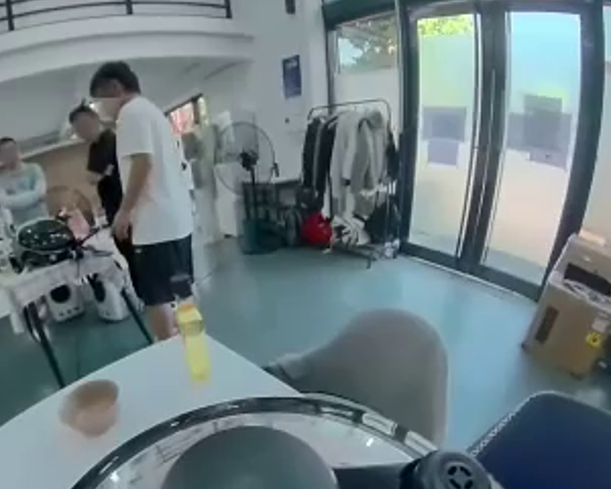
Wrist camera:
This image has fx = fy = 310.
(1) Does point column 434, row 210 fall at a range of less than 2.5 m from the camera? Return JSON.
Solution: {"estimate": false}
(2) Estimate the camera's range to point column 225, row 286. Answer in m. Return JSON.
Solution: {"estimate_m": 3.31}
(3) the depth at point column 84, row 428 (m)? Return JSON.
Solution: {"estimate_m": 0.42}
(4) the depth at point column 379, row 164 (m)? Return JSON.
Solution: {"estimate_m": 3.55}
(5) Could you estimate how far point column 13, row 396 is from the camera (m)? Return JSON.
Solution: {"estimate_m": 1.48}
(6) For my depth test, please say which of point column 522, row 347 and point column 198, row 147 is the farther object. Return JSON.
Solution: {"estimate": "point column 198, row 147"}
